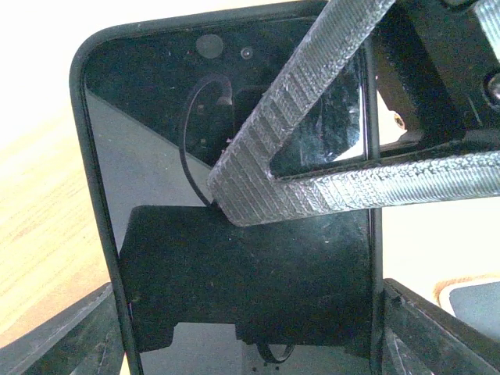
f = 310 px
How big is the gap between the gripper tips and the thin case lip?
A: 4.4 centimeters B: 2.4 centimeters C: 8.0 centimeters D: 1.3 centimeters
C
